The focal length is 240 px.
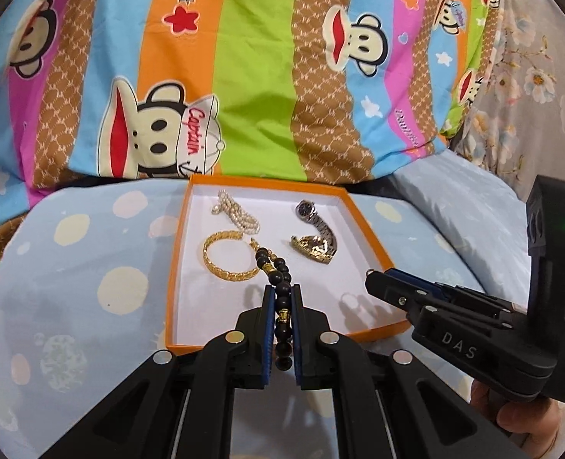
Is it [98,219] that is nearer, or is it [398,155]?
[98,219]

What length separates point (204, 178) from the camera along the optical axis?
10.67 inches

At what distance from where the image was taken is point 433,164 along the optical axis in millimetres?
518

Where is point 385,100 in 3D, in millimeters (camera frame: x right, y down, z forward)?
(257, -321, 486)

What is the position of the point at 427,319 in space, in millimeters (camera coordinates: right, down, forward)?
(71, 44, 95)

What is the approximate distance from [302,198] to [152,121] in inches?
9.83

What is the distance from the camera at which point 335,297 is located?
215 millimetres

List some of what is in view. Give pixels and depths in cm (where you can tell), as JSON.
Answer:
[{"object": "floral cloth", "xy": [532, 95]}, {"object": "orange box", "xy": [178, 250], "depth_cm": 18.6}, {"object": "gold watch", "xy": [312, 248], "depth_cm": 24.3}, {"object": "pale blue dotted sheet", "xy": [90, 287], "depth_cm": 15.4}, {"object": "gold bangle", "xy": [229, 263]}, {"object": "silver watch", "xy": [314, 216], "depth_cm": 28.8}]

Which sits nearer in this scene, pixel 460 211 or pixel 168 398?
pixel 168 398

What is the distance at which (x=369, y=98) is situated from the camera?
0.464 m

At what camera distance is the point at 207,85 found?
322mm

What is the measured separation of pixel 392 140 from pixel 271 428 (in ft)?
1.784

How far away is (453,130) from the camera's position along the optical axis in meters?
0.741

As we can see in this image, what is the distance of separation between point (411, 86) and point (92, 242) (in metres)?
0.806

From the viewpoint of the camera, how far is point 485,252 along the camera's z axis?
28.9cm

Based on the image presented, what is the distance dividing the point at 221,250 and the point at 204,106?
0.253 meters

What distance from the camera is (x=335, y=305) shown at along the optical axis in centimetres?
20.8

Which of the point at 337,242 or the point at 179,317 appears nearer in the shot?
the point at 179,317
